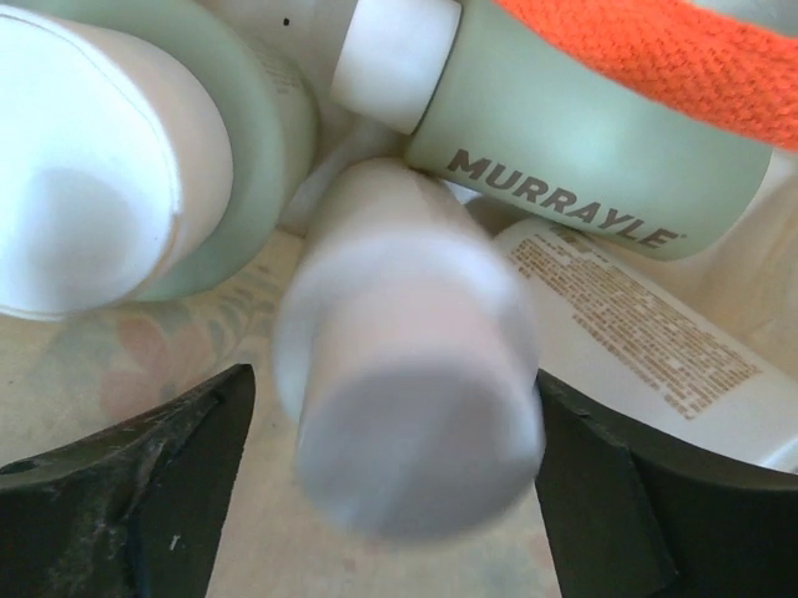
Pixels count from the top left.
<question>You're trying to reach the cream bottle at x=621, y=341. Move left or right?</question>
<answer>Right.</answer>
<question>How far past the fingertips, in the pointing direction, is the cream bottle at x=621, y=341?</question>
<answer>1.7 centimeters.</answer>
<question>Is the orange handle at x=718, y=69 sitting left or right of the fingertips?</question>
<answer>Right.</answer>
